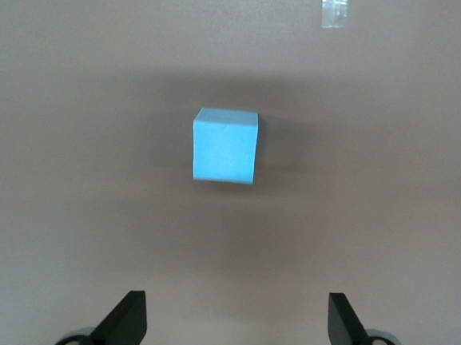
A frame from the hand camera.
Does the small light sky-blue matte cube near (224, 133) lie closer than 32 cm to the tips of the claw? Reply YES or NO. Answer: YES
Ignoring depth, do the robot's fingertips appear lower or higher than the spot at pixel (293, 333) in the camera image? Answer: higher
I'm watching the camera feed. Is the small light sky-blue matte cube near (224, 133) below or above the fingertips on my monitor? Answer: above
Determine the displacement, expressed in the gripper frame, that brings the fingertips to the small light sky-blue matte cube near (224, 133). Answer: left by 2.3 cm, up by 9.7 cm and forward by 15.0 cm
